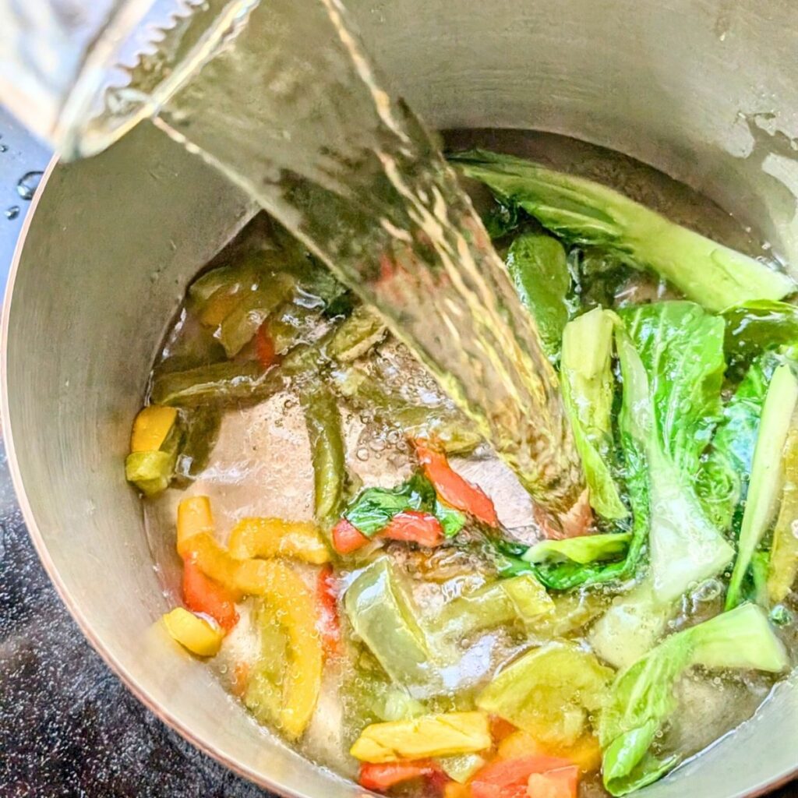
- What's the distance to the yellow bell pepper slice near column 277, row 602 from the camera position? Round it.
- 44 cm
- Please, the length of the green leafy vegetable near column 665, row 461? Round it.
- 12 cm
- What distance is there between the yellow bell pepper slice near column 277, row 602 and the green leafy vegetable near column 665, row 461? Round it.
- 14 cm
